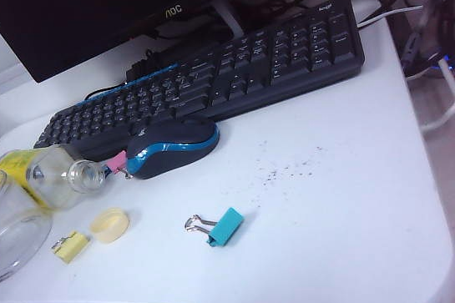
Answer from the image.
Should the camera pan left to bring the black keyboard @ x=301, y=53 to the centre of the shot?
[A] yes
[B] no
[B]
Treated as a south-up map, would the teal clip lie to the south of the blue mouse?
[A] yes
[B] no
[B]
